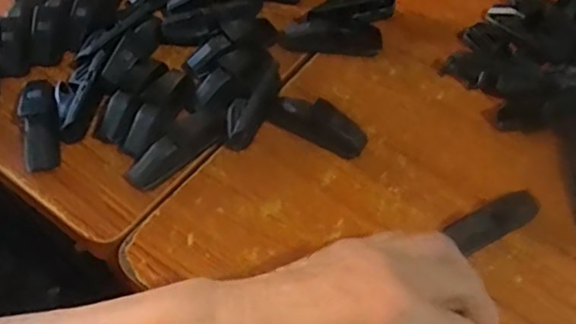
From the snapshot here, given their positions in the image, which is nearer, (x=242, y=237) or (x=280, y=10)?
(x=242, y=237)

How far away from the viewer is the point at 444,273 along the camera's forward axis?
30.1cm

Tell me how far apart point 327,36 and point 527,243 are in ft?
0.681

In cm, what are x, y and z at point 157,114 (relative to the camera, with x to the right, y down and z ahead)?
(-8.7, -3.2, 39.2)

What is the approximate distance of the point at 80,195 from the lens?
0.379 metres

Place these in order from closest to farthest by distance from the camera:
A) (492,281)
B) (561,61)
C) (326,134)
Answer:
1. (492,281)
2. (326,134)
3. (561,61)

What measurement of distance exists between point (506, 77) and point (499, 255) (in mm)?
139

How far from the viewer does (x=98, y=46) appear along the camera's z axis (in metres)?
0.424

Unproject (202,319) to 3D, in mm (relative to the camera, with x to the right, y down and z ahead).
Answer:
(-40, 74, 276)

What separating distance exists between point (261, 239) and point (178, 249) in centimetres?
5.1

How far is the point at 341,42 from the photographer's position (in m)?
0.452

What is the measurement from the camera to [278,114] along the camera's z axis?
1.296 feet

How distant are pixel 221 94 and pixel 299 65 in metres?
0.073

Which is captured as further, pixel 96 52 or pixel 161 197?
pixel 96 52

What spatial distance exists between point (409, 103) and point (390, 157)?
0.052 m

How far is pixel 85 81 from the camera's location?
40.6 centimetres

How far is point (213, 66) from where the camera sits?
42.1 cm

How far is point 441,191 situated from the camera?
1.287ft

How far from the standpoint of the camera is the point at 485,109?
0.431 m

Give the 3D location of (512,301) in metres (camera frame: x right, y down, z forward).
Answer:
(0.134, 0.083, 0.351)

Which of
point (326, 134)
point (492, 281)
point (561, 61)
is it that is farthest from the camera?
point (561, 61)

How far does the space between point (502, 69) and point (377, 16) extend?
10.7cm

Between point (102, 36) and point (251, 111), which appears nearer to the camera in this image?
point (251, 111)
